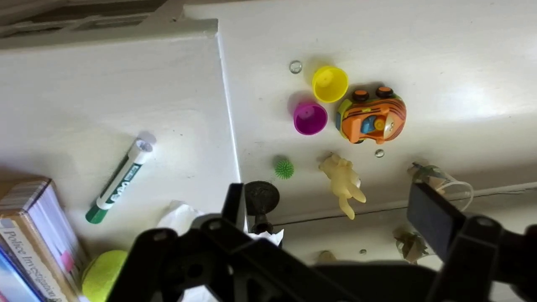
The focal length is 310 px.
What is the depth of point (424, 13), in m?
0.488
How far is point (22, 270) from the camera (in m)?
0.319
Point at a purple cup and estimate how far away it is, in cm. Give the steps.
Location: (310, 118)
Edges: (293, 118), (327, 118)
Apparent span = 327 - 293 = 34 px
Actual span: about 6.0 cm
Depth = focal length * actual span / apparent span = 310 * 6.0 / 34 = 54.7 cm
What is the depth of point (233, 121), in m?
0.548
